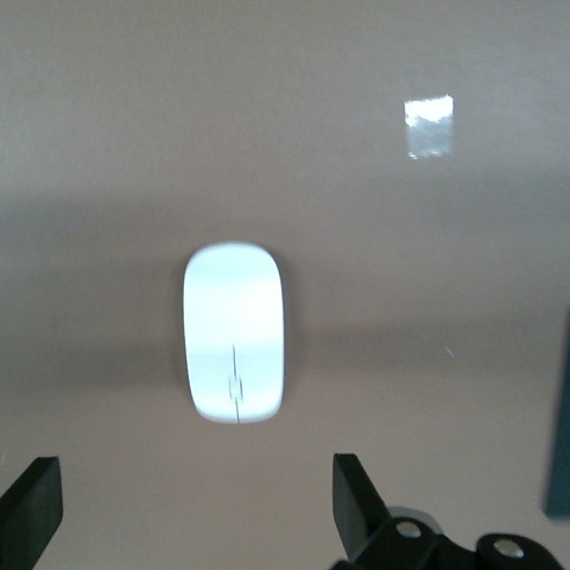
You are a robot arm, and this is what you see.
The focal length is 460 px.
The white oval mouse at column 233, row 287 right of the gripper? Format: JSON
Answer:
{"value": true}
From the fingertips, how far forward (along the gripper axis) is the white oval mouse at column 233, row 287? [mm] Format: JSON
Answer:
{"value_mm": 113}
